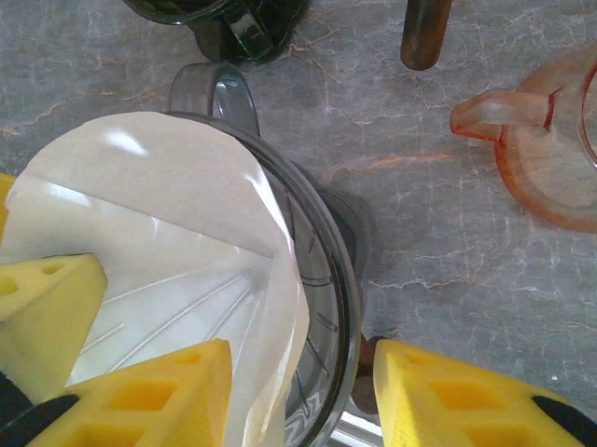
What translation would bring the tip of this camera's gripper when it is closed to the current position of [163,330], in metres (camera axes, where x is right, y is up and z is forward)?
(-0.049, -0.003, 0.034)

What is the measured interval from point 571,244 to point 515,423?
0.683ft

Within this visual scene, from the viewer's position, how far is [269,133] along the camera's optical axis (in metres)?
0.27

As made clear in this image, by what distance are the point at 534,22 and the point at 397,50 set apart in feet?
0.27

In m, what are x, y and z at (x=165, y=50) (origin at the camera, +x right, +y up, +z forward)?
(-0.110, 0.136, 0.291)

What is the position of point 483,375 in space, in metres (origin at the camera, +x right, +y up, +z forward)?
(0.035, -0.030, 0.070)

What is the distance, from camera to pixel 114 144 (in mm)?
90

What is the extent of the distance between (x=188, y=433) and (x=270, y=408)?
0.089 feet

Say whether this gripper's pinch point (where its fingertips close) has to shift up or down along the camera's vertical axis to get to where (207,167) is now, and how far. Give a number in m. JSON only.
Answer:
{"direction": "up", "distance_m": 0.049}

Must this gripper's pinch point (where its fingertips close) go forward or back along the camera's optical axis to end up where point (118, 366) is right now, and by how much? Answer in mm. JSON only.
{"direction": "forward", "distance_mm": 29}

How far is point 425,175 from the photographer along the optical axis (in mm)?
240

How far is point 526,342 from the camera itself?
0.746 ft

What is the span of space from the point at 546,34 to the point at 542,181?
3.51 inches

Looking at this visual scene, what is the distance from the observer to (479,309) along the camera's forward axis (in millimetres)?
234

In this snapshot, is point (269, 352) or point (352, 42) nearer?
point (269, 352)

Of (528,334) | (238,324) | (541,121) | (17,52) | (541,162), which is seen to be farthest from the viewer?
(17,52)

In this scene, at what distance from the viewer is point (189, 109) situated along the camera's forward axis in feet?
0.34

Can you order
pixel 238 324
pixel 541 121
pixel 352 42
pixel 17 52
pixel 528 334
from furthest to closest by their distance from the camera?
pixel 17 52
pixel 352 42
pixel 528 334
pixel 541 121
pixel 238 324

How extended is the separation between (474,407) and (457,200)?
186 mm

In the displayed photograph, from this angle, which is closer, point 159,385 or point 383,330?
point 159,385

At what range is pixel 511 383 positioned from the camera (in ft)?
0.22

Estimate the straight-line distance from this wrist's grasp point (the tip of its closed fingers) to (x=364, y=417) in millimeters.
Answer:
198

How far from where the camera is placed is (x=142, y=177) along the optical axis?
98 millimetres

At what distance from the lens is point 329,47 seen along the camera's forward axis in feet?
0.84

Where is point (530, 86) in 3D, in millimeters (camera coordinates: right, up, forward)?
(129, 76, 204)

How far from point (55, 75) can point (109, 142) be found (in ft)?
1.01
